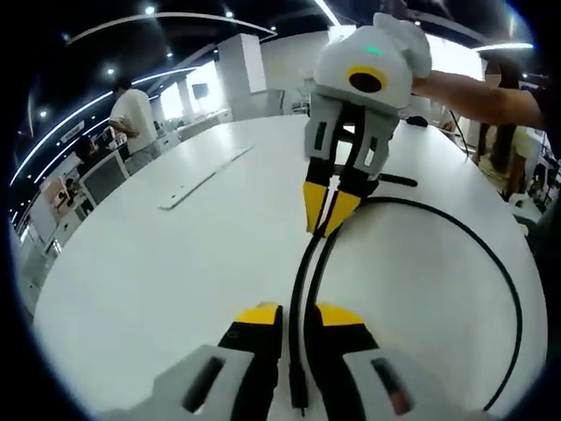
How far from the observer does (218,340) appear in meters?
0.105

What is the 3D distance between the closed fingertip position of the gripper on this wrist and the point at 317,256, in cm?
4.4

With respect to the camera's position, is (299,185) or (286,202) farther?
(299,185)

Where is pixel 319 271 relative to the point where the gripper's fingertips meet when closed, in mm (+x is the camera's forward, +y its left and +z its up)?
(21, -23, 6)

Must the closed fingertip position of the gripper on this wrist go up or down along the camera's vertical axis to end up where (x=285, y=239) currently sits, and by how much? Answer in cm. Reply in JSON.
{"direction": "up", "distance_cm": 2.8}

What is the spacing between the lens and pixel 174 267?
0.162m

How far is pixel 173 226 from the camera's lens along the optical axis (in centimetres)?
21.9

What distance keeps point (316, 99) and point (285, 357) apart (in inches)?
7.93

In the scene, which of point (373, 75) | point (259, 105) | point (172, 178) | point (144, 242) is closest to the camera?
point (373, 75)

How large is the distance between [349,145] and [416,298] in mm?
340

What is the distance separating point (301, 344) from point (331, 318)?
0.129ft

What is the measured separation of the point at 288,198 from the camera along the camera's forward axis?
0.233m

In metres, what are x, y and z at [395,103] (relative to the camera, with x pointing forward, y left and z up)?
(0.102, -0.074, 0.083)

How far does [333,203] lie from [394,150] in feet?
0.924

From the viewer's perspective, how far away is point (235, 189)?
0.883ft

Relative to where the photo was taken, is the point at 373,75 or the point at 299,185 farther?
the point at 299,185

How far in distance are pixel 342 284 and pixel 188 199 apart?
267 mm

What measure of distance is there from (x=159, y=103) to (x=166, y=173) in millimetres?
5704

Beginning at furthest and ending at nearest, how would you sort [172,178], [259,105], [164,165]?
[259,105]
[164,165]
[172,178]

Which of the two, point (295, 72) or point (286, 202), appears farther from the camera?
point (295, 72)

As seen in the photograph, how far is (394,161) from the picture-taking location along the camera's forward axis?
29.0 cm

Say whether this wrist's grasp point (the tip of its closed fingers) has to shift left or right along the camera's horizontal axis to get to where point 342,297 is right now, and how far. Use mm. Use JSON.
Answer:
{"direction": "right", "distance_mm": 38}

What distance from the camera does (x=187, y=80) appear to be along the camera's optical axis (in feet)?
10.357

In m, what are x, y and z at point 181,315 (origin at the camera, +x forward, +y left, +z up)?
(0.120, 0.098, -0.085)

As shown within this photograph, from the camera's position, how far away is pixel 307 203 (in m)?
0.160

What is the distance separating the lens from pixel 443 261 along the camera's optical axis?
128 mm

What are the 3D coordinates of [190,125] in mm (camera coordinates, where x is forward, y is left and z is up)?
(2059, 1464, 1277)
